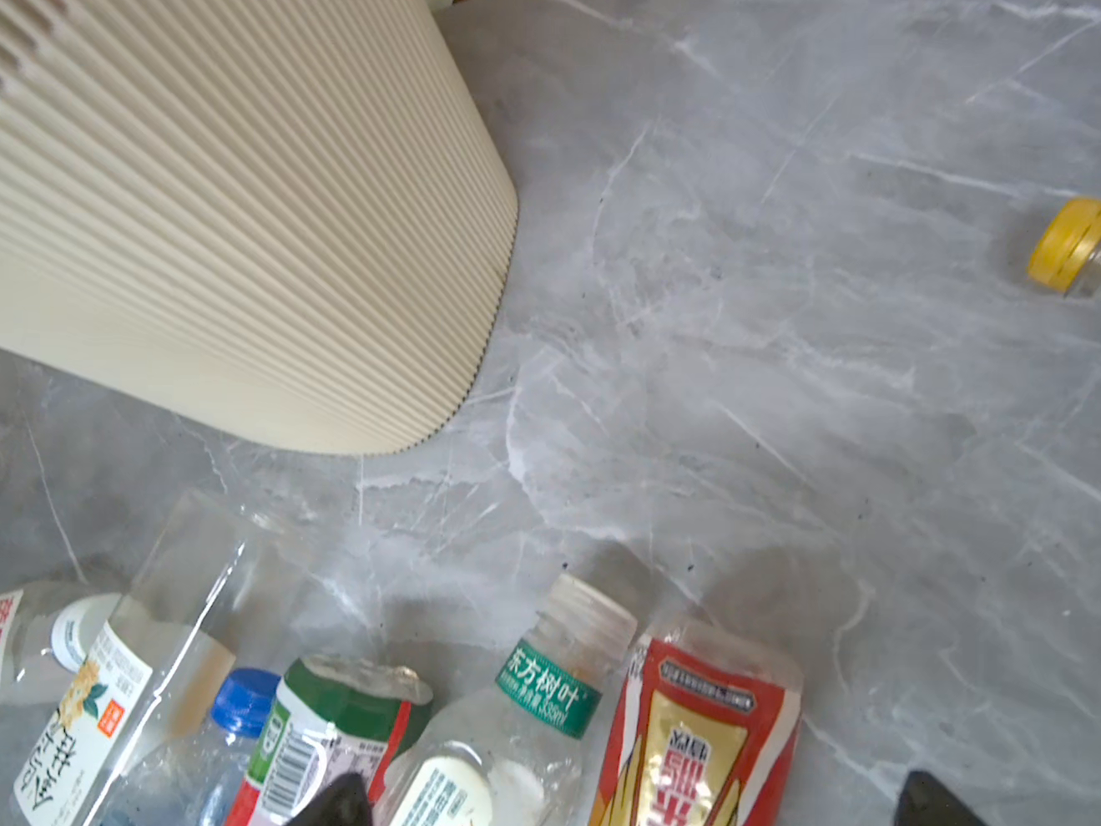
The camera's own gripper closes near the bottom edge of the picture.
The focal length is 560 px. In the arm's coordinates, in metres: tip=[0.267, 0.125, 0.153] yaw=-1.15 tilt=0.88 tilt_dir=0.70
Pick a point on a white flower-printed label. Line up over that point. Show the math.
White flower-printed label: pixel (73, 746)
Spot straight below the gripper: (716, 767)
Offset right in the image: about -0.296 m
Offset up in the image: about -0.001 m
Image right, in the arm's axes = (cos(yaw), sin(yaw)) = (cos(-1.15), sin(-1.15)) = (0.408, -0.913)
Image up, in the arm's axes = (-sin(yaw), cos(yaw)) = (0.913, 0.408)
Move = offset right * image right + offset up * image up = -0.296 * (0.408, -0.913) + (-0.001) * (0.913, 0.408) = (-0.122, 0.270) m
Goal = tip + move = (0.267, 0.125) + (-0.122, 0.270) = (0.145, 0.395) m
Distance to move = sqrt((-0.122)^2 + 0.270^2) = 0.296 m
Already lined up (within 0.02 m)? 0.296 >= 0.02, so no
